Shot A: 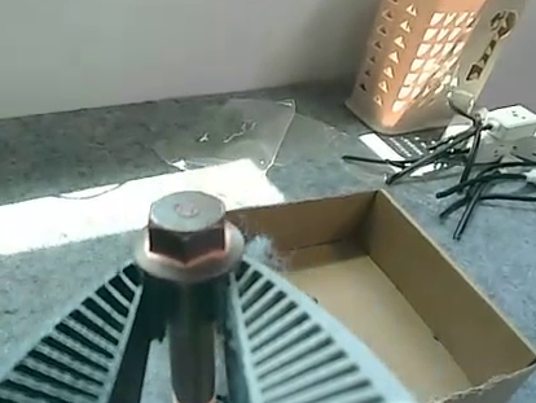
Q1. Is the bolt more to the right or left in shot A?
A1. left

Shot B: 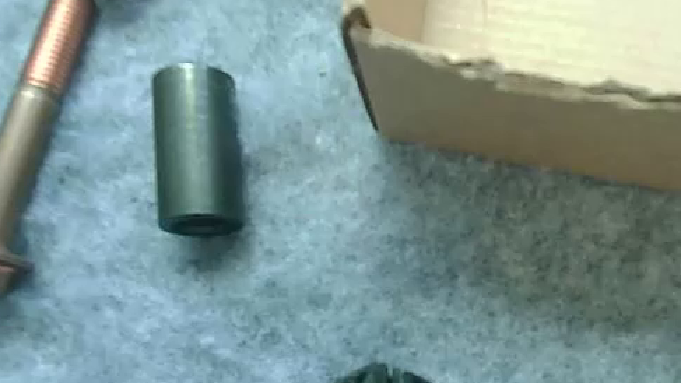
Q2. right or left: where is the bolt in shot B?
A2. left

